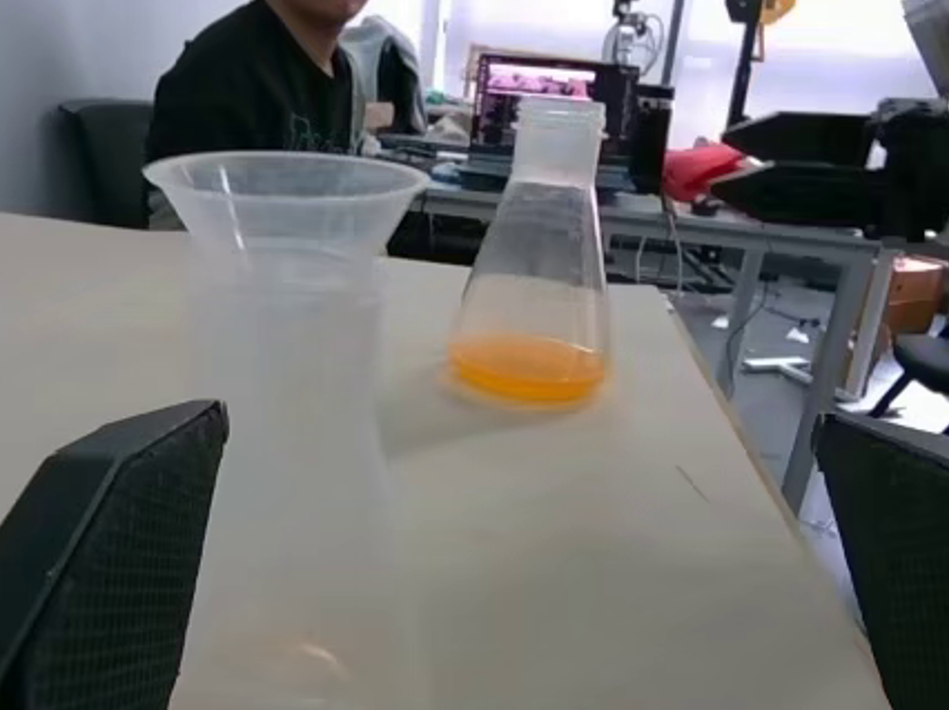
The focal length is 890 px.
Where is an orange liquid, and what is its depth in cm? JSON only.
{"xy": [529, 368], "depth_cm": 45.5}
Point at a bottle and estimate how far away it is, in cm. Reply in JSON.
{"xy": [522, 277], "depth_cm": 43.6}
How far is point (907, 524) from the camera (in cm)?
8.2
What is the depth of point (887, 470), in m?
0.086
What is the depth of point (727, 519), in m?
0.380
